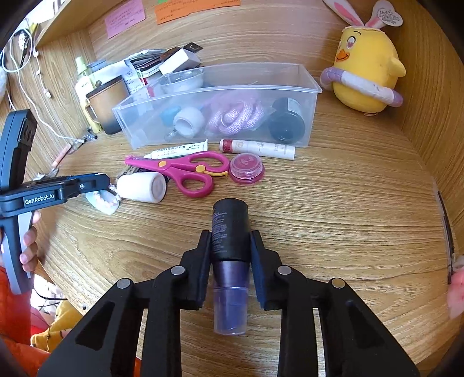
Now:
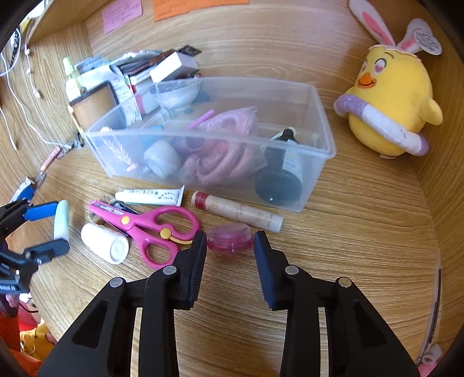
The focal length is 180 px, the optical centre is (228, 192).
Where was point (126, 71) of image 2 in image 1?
[137, 66]
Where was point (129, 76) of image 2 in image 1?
[141, 70]
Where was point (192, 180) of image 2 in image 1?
[216, 132]
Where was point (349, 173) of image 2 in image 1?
[340, 125]
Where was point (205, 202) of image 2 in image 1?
[231, 144]
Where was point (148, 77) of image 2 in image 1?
[158, 71]
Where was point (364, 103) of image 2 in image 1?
[342, 70]
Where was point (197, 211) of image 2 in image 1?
[224, 154]
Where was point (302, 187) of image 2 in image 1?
[304, 124]
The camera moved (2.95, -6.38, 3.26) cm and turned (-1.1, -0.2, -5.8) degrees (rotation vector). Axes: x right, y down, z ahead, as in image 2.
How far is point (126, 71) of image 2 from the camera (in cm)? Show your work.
Match in image 1: (137, 66)
Lens distortion: too large to triangulate
Depth by eye ≈ 23.9 cm
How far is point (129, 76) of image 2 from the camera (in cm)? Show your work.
Match in image 1: (141, 70)
Lens distortion: too large to triangulate
Depth by eye ≈ 24.9 cm
